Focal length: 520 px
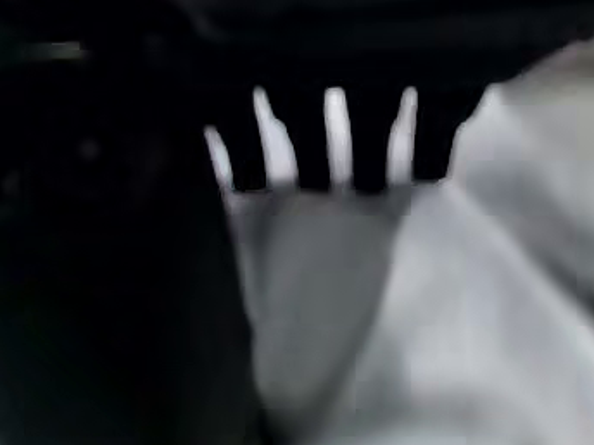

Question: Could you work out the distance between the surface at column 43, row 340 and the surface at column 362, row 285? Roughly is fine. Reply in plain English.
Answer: approx 2 in

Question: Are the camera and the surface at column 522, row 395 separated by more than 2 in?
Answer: yep

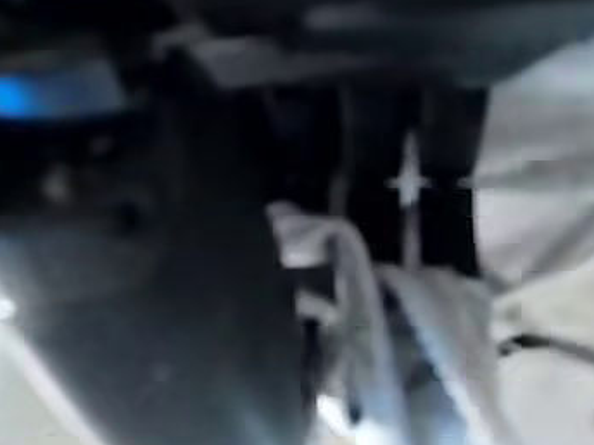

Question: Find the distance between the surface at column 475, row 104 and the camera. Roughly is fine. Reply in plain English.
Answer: 4 in.

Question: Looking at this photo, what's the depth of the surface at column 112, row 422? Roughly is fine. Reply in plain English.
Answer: Roughly 3 in from the viewpoint.

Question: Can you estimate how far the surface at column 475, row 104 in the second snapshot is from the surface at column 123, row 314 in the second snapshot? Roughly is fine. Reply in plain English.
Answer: Best guess: 3 in.

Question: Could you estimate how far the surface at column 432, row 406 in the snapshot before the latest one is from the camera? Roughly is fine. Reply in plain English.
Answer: I'd estimate 4 in.

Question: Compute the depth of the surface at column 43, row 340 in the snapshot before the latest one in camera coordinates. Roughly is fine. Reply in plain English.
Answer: It's 3 in away.

